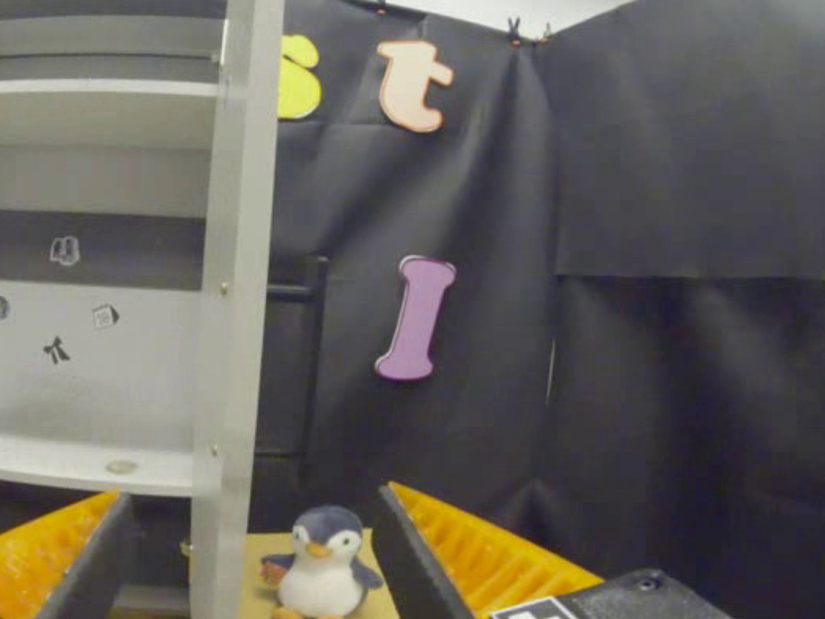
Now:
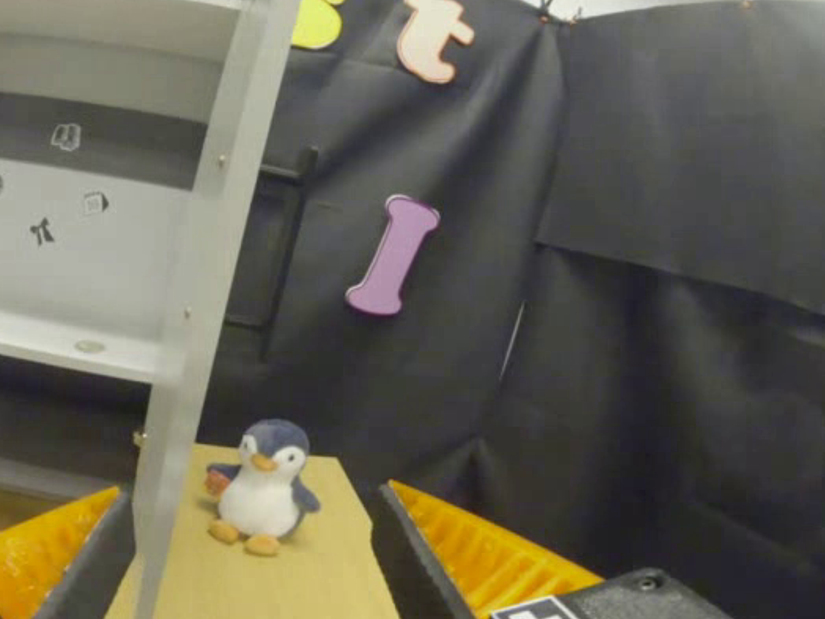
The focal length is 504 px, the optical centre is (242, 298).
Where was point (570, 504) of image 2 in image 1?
[637, 529]
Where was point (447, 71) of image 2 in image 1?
[434, 117]
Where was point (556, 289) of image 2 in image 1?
[585, 318]
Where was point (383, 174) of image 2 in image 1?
[392, 236]
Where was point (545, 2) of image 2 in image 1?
[513, 24]
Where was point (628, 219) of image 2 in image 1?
[643, 234]
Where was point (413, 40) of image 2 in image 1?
[394, 90]
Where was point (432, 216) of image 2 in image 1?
[448, 270]
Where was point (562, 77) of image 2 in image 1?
[547, 99]
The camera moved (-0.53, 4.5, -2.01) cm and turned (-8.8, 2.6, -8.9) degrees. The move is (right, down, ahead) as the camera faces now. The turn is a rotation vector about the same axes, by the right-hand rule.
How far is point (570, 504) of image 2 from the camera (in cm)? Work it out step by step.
Match in image 1: (637, 529)
Lens distortion: too large to triangulate
Depth by eye ≈ 88.1 cm
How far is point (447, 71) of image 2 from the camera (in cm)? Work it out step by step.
Match in image 1: (434, 117)
Lens distortion: too large to triangulate
Depth by eye ≈ 101.0 cm
